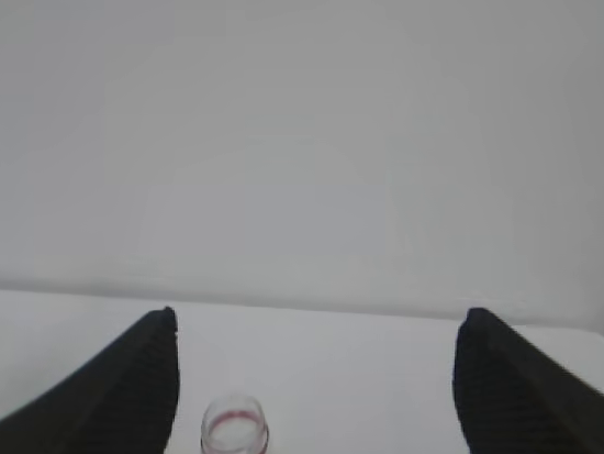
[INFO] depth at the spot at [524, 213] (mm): 557
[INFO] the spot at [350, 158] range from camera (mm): 550
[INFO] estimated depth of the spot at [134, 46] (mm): 518
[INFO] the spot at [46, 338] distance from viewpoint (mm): 623
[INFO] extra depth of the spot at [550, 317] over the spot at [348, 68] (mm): 121
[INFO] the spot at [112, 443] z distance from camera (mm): 89
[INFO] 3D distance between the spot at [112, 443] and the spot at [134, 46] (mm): 493
